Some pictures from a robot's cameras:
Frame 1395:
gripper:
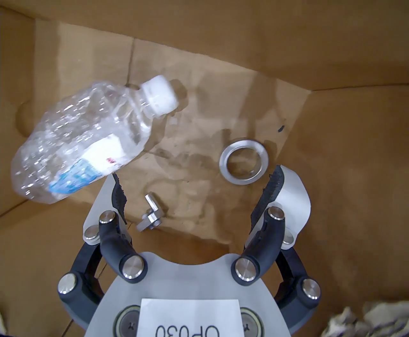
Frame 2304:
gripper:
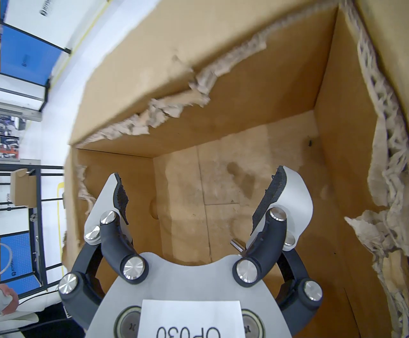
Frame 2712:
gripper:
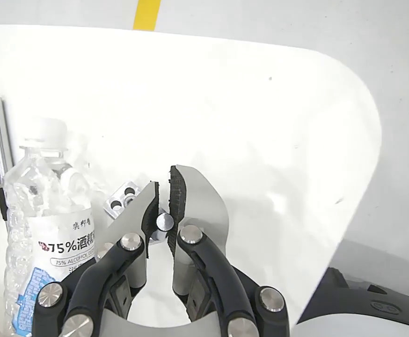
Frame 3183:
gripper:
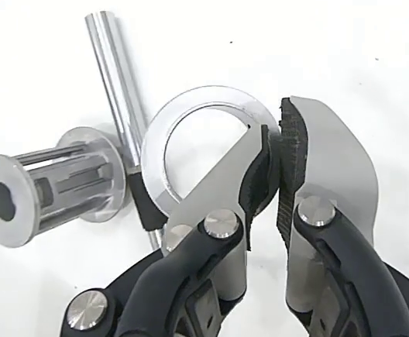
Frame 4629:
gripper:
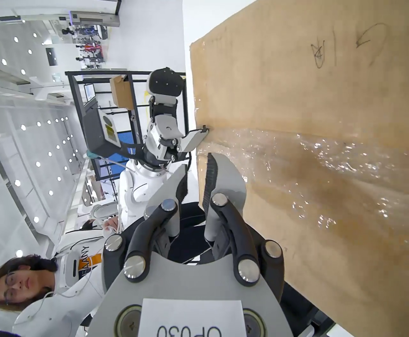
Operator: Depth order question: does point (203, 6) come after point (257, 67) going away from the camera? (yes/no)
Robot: Yes.
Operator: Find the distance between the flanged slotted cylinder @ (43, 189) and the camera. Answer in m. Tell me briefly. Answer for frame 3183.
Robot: Around 0.187m.
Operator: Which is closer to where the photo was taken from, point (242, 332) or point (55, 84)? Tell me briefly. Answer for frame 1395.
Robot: Looks like point (242, 332).
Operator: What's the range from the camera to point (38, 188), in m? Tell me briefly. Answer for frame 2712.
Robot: It's roughly 0.144m from the lens.
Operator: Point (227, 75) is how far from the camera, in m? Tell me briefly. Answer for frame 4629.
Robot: 0.152m, roughly.
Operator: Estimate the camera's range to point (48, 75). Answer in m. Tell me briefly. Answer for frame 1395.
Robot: Somewhere near 0.520m.
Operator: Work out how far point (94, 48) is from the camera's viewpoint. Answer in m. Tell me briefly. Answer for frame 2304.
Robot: Roughly 2.042m from the viewpoint.
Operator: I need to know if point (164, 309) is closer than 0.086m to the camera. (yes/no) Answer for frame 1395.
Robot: No.
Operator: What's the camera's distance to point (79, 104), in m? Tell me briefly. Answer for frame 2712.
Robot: About 0.170m.
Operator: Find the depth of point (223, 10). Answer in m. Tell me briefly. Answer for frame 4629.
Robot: Close to 0.313m.
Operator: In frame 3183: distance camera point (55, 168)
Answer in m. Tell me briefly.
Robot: Point (55, 168) sits about 0.195m away.
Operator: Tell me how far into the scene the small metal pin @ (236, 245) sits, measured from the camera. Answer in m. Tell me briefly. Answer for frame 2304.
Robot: Looks like 0.233m.
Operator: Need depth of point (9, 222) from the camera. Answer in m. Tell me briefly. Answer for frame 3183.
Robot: Approximately 0.189m.
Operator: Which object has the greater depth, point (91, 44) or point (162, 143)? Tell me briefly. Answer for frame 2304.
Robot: That's point (91, 44).
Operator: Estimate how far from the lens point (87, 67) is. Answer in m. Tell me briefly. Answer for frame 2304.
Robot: The depth is 2.123m.
